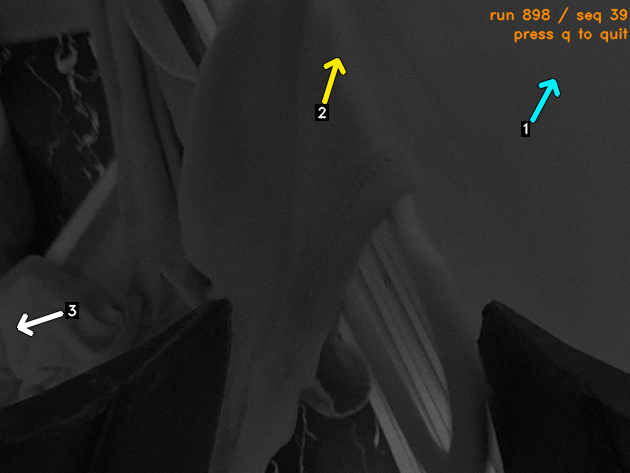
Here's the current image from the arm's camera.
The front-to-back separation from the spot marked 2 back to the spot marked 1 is 23.5 centimetres.
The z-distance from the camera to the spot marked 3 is 43.7 centimetres.
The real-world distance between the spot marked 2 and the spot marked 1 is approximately 28.5 centimetres.
